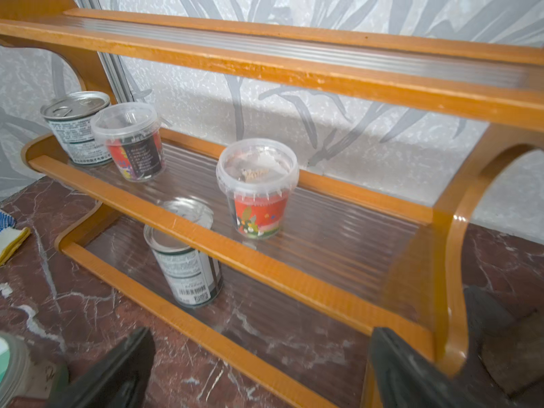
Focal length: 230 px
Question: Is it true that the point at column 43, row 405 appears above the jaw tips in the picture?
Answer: No

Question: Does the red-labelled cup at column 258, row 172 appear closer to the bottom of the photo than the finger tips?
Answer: No

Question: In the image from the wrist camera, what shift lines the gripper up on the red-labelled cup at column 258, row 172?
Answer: Left: 0.4 centimeters, up: 2.4 centimeters

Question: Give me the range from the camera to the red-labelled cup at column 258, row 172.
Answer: About 19.5 centimeters

